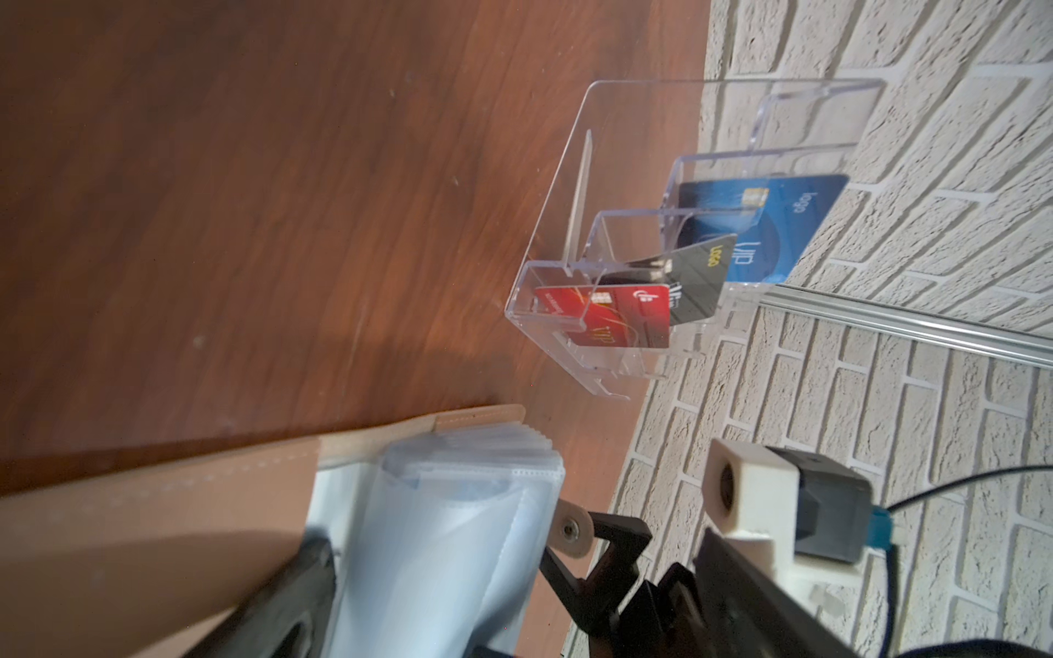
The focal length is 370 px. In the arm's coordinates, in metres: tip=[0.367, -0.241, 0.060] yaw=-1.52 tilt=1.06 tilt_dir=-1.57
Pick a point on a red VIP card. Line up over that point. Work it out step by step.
Red VIP card: at (627, 313)
Where the gripper would land: (470, 521)
Error right in the image ≈ 0.101 m
Error up in the image ≈ 0.019 m
Image right, in the arm's axes = (cos(yaw), sin(yaw)) = (cos(-1.52), sin(-1.52)) = (0.051, -0.999)
Image up, in the arm's axes = (-sin(yaw), cos(yaw)) = (0.999, 0.051)
Move = error right × image right + error up × image up = 0.101 × (0.051, -0.999) + 0.019 × (0.999, 0.051) = (0.024, -0.100) m
Target = tip + move = (0.367, -0.241) + (0.024, -0.100) = (0.391, -0.341) m
Length of the move = √(0.024² + (-0.100)²) = 0.103 m
Lined up before moving (within 0.02 m)? 0.103 ≥ 0.02, so no
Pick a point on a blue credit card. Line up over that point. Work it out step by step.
Blue credit card: at (773, 211)
Where the gripper would land: (470, 521)
Error right in the image ≈ 0.127 m
Error up in the image ≈ 0.060 m
Image right, in the arm's axes = (cos(yaw), sin(yaw)) = (cos(-1.52), sin(-1.52)) = (0.051, -0.999)
Image up, in the arm's axes = (-sin(yaw), cos(yaw)) = (0.999, 0.051)
Move = error right × image right + error up × image up = 0.127 × (0.051, -0.999) + 0.060 × (0.999, 0.051) = (0.066, -0.124) m
Target = tip + move = (0.367, -0.241) + (0.066, -0.124) = (0.433, -0.365) m
Length of the move = √(0.066² + (-0.124)²) = 0.140 m
Lined up before moving (within 0.02 m)? 0.140 ≥ 0.02, so no
